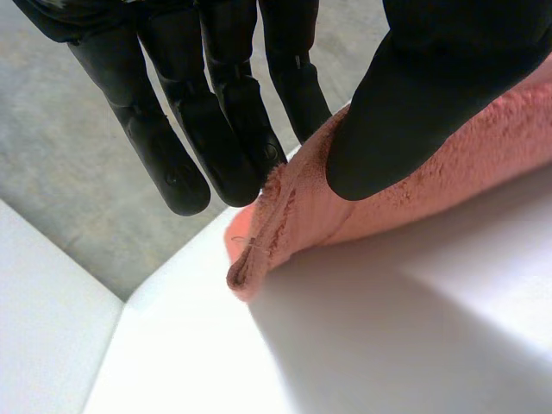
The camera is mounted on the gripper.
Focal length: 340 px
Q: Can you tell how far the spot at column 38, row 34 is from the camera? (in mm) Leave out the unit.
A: 511
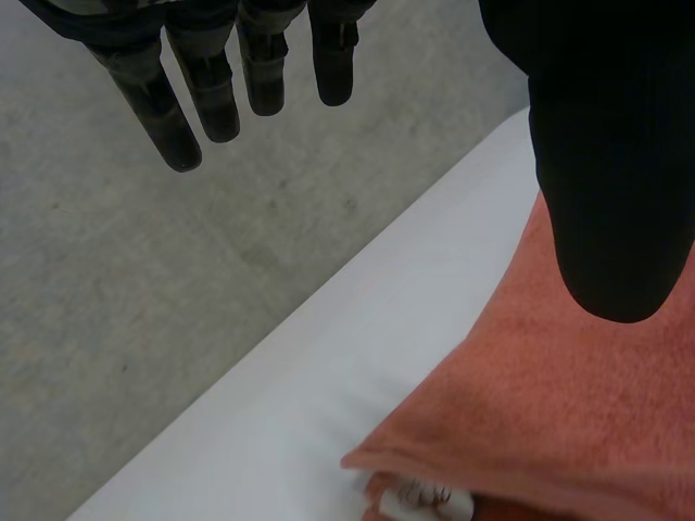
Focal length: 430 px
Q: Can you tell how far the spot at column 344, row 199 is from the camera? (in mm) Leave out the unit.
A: 730
